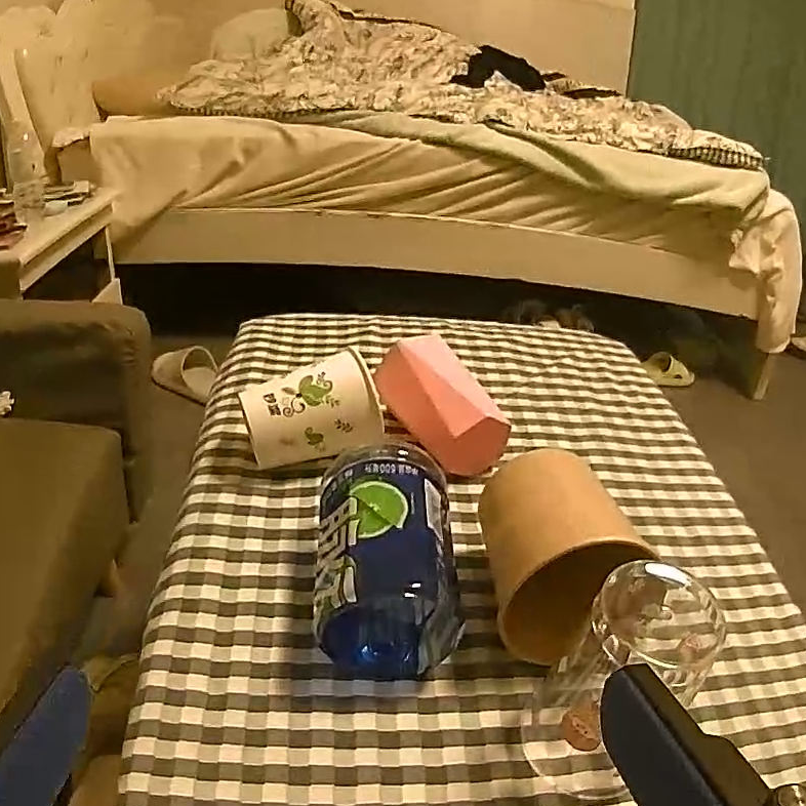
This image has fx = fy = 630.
range to the blue bottle: 265 millimetres
range to the white printed paper cup @ column 313, row 413: 379 millimetres
range to the pink box: 408 millimetres
range to the brown paper cup @ column 552, row 529: 272 millimetres
the blue bottle length estimate: 116 millimetres
